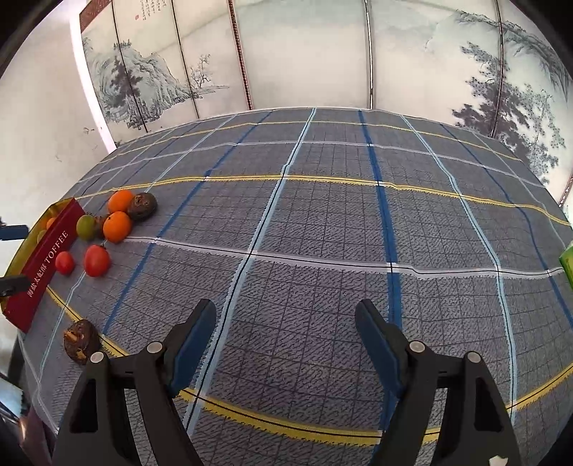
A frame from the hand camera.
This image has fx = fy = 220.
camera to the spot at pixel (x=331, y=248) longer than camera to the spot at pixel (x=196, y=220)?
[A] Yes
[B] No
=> B
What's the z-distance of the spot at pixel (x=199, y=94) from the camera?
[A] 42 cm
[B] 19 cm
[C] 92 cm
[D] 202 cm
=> C
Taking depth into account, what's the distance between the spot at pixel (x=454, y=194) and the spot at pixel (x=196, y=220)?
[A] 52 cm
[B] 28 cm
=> B
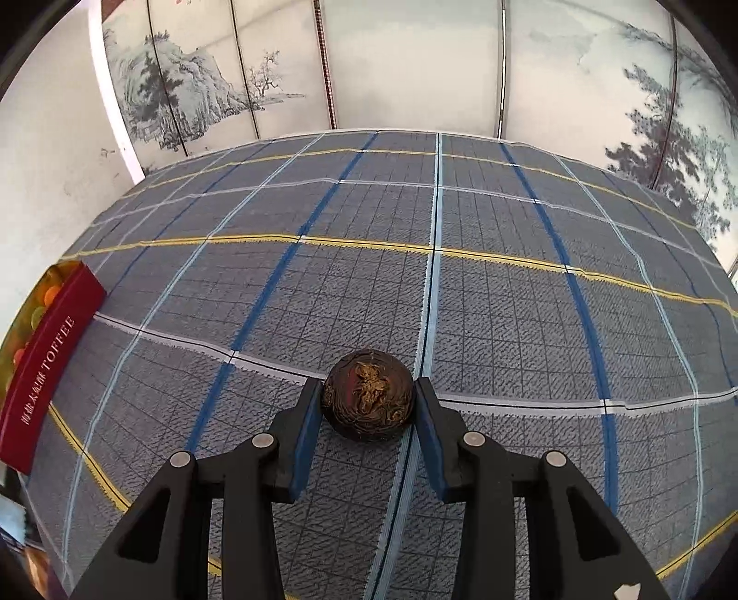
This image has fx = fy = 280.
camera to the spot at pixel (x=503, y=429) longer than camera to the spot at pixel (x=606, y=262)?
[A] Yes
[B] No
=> B
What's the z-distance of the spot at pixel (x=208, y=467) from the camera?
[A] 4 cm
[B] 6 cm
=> B
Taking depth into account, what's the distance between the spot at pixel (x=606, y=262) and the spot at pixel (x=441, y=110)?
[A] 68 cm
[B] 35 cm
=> A
